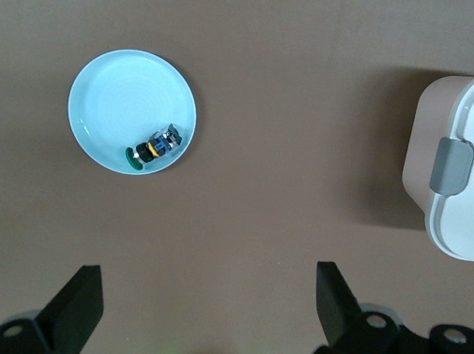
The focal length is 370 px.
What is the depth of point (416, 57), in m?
0.526
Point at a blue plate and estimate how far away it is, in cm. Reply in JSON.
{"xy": [129, 94], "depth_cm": 53.7}
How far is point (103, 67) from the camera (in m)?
0.525
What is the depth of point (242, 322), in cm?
63.8
